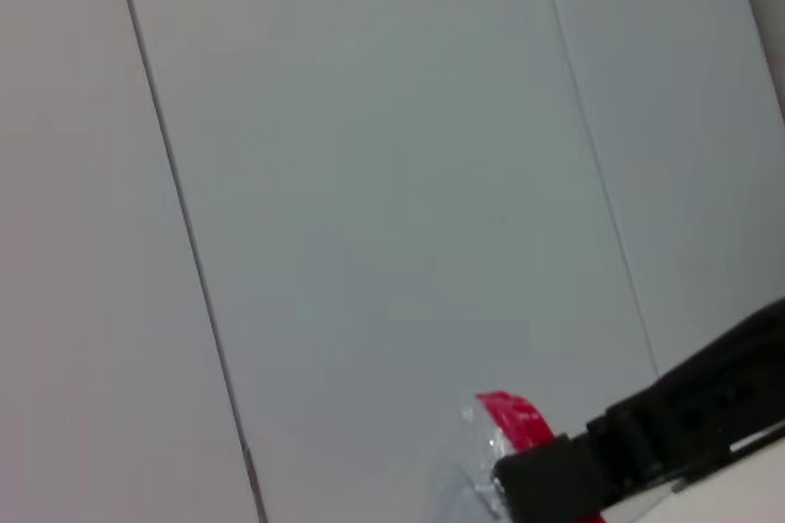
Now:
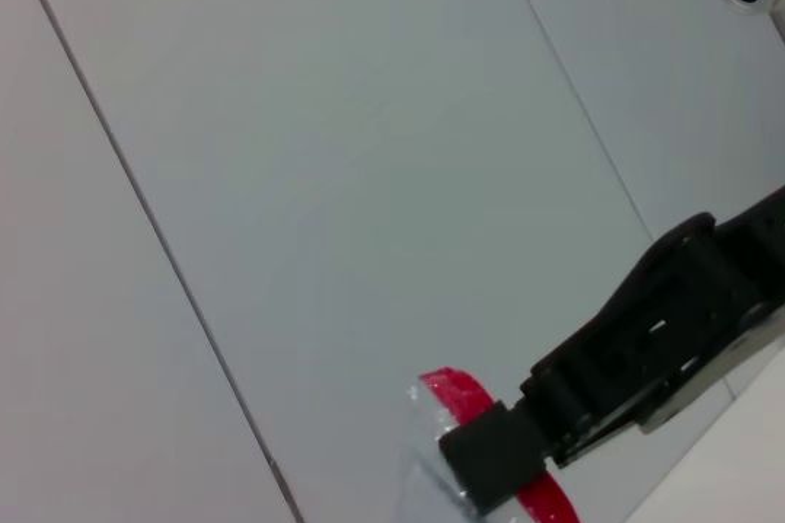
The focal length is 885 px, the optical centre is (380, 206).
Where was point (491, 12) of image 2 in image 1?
[531, 60]
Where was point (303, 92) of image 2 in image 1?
[344, 99]
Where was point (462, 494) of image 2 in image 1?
[505, 519]
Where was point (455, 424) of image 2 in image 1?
[511, 450]
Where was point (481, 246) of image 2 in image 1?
[481, 285]
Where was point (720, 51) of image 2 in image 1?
[732, 144]
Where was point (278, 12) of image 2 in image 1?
[335, 17]
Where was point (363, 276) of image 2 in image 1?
[367, 290]
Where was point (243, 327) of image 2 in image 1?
[246, 316]
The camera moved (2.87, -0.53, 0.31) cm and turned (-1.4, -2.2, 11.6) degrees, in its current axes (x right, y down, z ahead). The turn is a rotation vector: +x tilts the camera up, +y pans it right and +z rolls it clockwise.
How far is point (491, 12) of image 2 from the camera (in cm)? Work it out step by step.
Match in image 1: (531, 60)
Lens distortion: small
Without the rotation = (531, 60) rotated by (1.4, 2.2, -11.6) degrees = (532, 6)
Shift in x = 532 - 491 = 41 px
Pixels from centre = 532 - 380 = 152 px
Depth = (focal length × move right - pixels from centre × move ahead) / shift = (885 × 2.87 - 152 × 0.31) / 41 = (2539.95 - 47.12) / 41 = 2492.83 / 41 = 60.8 cm
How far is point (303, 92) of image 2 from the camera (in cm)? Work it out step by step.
Match in image 1: (344, 99)
Lens distortion: small
Without the rotation = (344, 99) rotated by (1.4, 2.2, -11.6) degrees = (355, 83)
Shift in x = 355 - 303 = 52 px
Pixels from centre = 355 - 380 = -25 px
Depth = (focal length × move right - pixels from centre × move ahead) / shift = (885 × 2.87 - (-25) × 0.31) / 52 = (2539.95 - (-7.75)) / 52 = 2547.7 / 52 = 49.0 cm
